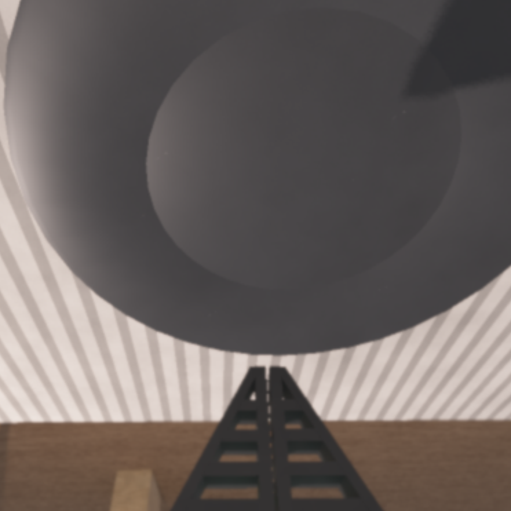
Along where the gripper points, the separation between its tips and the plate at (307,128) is 9 cm.
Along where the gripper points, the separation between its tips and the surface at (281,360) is 9 cm.
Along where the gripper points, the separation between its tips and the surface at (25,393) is 9 cm.
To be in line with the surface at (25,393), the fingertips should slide 18 cm to the left.
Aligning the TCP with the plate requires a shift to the right.
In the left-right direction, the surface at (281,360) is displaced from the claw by 2 cm to the right.
